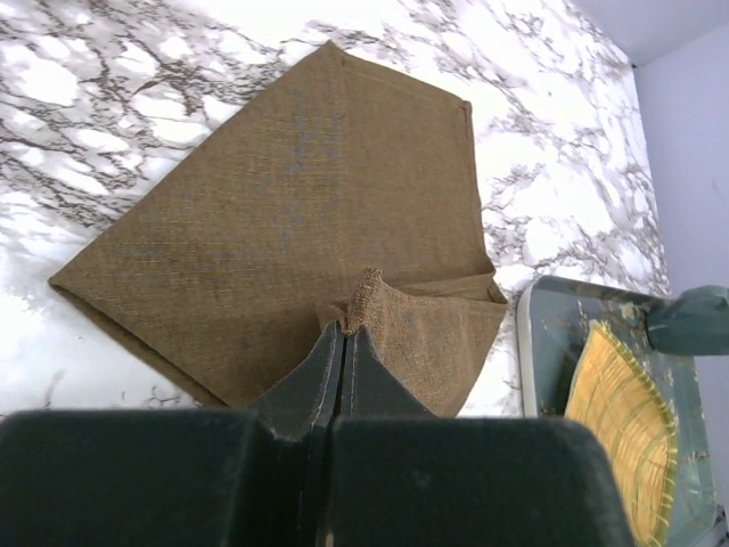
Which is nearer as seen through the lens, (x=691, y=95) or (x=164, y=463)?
(x=164, y=463)

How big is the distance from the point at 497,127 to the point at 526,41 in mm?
159

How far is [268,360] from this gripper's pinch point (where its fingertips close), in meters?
0.112

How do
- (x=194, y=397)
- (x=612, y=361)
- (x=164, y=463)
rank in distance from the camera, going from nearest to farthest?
(x=164, y=463) < (x=194, y=397) < (x=612, y=361)

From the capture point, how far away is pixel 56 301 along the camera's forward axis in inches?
7.51

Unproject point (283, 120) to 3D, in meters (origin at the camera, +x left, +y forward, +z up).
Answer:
(0.052, 0.272, 0.097)

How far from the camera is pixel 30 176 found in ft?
0.631

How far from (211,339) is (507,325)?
0.267m

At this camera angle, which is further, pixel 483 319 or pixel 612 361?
pixel 612 361

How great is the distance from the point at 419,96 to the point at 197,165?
209 millimetres

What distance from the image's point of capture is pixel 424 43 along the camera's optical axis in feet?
1.283

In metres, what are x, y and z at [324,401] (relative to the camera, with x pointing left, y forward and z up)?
(0.008, 0.084, -0.023)

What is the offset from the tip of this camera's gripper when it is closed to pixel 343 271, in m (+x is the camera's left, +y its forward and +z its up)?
(0.009, 0.140, 0.023)

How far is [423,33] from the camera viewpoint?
1.287 feet

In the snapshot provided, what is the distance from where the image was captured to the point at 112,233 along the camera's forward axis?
0.205 metres

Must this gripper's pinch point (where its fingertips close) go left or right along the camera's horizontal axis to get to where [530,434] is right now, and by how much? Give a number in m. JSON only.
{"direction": "right", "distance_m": 0.018}

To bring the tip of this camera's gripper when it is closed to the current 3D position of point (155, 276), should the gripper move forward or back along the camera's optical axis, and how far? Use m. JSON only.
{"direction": "forward", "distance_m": 0.067}

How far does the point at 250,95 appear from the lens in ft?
0.884

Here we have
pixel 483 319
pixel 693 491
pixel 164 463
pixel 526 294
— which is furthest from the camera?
pixel 693 491

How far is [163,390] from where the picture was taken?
0.698 ft

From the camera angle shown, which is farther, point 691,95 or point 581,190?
point 691,95

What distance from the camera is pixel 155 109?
0.231m

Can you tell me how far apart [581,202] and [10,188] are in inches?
21.59

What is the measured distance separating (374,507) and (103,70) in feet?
0.849

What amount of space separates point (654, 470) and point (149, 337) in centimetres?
52.8

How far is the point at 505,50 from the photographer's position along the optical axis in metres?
0.483

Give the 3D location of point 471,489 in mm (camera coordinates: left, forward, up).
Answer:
(-7, 30, -14)
